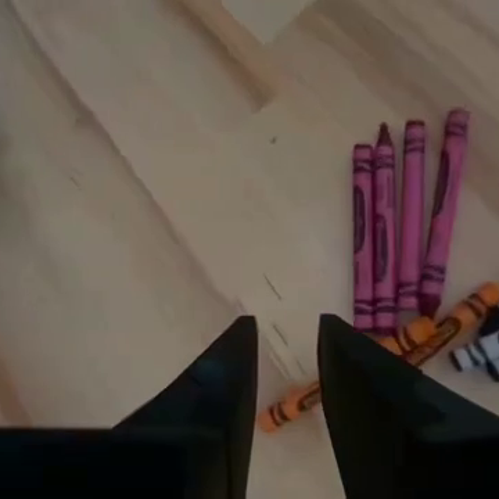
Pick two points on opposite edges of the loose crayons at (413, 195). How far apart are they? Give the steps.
Real span ≈ 8.3 cm
Opposite edges: (406, 311), (418, 119)
Span in pixels = √((418 - 406)² + (311 - 119)²) = 192 px
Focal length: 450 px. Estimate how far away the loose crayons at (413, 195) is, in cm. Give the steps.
Distance from the camera = focal length × real span / span in pixels = 450 × 8.3 / 192 = 19.5 cm
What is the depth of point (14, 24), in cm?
29.2
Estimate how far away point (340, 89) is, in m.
0.21
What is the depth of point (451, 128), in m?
0.19
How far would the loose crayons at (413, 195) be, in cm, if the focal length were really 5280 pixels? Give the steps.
Distance from the camera = focal length × real span / span in pixels = 5280 × 8.3 / 192 = 228.3 cm
